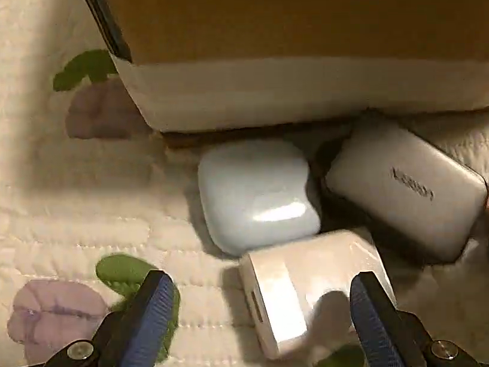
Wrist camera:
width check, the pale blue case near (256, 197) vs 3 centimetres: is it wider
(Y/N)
Y
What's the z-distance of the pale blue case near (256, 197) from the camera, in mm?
Seen from the camera, the pale blue case near (256, 197) lies at a depth of 139 millimetres.
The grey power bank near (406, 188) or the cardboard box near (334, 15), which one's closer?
Between the grey power bank near (406, 188) and the cardboard box near (334, 15), the nearer to the camera turns out to be the cardboard box.
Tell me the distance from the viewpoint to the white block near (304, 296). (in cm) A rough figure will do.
The distance between the lens and the white block near (304, 296) is 12 centimetres.
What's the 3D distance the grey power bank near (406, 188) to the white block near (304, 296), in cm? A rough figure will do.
Between the grey power bank near (406, 188) and the white block near (304, 296), the distance is 5 centimetres.
